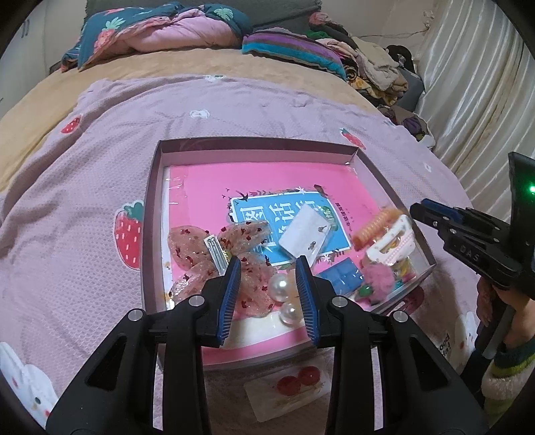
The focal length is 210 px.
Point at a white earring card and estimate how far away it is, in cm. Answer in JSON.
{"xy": [306, 234], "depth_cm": 20.0}
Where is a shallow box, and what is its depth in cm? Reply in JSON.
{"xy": [152, 207], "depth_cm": 16.5}
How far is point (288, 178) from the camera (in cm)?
26.6
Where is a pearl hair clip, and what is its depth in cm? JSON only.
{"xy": [283, 296], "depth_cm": 14.9}
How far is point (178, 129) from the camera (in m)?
0.268
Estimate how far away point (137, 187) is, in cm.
19.5
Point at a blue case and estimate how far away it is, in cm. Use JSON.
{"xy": [341, 276], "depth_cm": 16.5}
